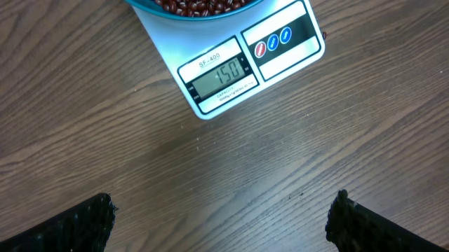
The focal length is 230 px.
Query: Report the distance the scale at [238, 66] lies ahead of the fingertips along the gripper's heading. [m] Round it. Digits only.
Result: 0.17
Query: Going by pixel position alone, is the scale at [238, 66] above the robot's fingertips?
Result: yes
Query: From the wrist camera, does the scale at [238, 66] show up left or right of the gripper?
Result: right
